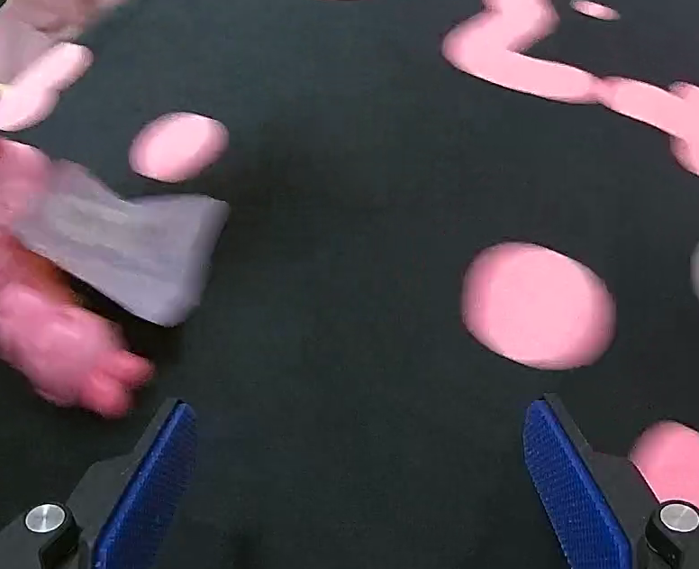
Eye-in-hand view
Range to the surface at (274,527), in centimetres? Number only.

13.5

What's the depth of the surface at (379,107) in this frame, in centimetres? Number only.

23.4

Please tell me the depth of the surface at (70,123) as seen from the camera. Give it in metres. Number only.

0.261

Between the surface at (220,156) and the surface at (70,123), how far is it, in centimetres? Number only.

10.4

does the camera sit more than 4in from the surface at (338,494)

Yes.

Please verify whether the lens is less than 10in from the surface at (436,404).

Yes.

